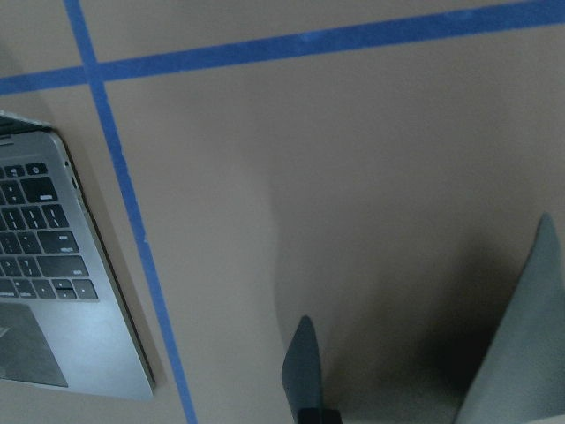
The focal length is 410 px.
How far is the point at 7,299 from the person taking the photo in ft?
1.042

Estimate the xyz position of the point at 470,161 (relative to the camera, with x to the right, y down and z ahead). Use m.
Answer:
(0.088, -0.023, 0.191)

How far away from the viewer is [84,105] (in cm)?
23.8

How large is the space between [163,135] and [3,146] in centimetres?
11.2

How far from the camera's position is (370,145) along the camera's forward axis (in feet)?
0.659

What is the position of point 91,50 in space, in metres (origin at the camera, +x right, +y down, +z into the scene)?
(-0.105, -0.088, 0.223)

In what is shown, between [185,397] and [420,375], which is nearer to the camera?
[420,375]

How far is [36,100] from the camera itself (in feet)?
0.807

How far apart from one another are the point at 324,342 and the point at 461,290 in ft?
0.294

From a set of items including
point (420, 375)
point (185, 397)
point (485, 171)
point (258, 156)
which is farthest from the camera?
point (185, 397)

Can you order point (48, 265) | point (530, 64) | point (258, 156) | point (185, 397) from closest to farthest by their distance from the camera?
point (530, 64)
point (258, 156)
point (48, 265)
point (185, 397)

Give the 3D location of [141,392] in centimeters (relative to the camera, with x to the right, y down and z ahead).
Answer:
(-11.0, 14.3, 31.8)

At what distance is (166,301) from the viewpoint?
28.2 centimetres

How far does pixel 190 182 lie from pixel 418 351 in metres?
0.167

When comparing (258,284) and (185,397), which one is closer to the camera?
(258,284)

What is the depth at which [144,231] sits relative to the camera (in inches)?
10.35

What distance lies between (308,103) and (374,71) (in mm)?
35

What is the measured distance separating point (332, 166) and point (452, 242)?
7.3 centimetres

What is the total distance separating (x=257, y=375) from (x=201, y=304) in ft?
0.215

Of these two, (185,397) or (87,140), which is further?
(185,397)

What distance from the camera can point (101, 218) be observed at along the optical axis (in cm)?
26.9

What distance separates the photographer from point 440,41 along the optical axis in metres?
0.175

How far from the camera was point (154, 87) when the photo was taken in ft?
0.725
